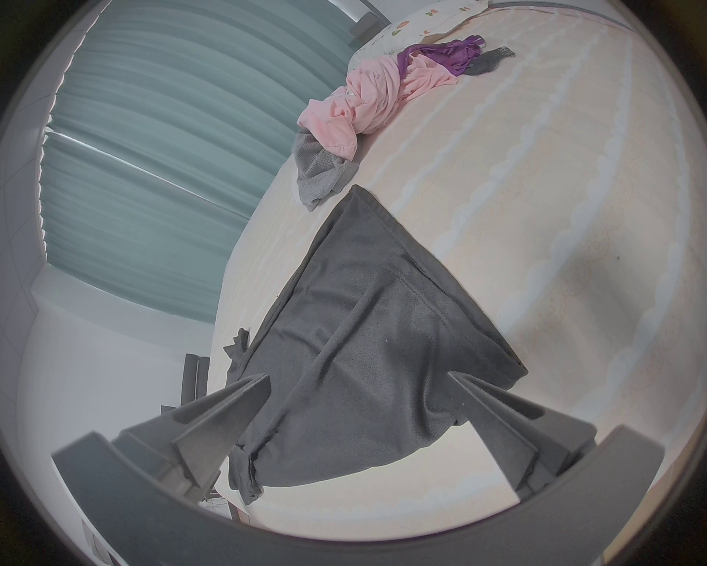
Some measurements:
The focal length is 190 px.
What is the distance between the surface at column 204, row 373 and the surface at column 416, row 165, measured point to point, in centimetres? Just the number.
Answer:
259.1
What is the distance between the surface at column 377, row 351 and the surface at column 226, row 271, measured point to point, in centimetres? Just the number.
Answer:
145.4
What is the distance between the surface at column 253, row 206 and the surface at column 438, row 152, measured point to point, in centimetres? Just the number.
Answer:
158.5
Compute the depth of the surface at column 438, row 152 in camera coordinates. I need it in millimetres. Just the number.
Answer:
179
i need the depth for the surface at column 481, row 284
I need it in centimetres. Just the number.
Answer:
11.8
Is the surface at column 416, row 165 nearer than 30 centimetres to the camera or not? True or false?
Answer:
True.
